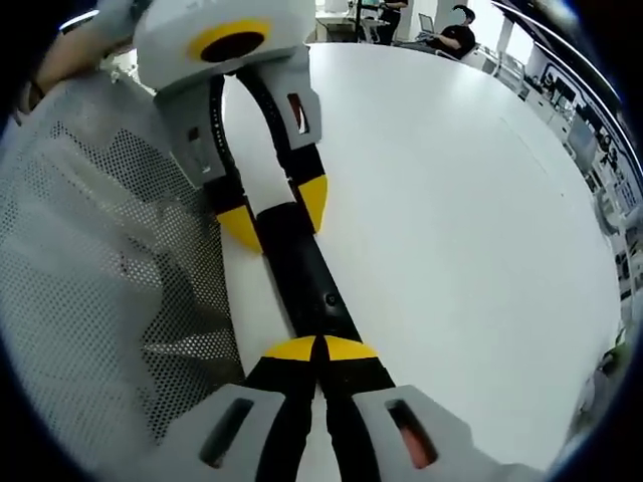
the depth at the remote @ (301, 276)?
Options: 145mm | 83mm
145mm
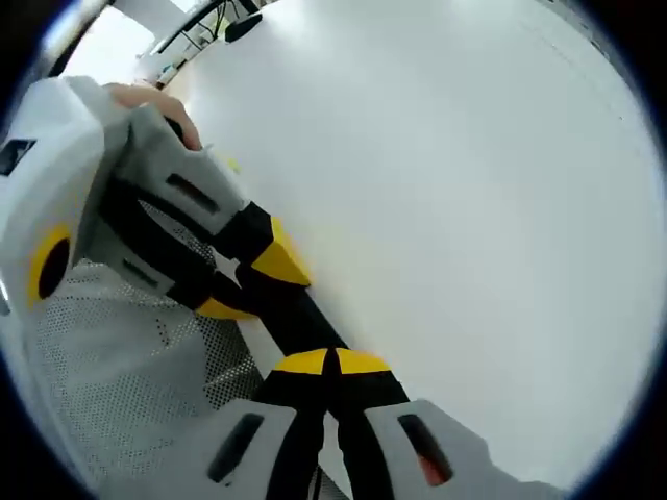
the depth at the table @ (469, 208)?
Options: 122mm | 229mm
122mm
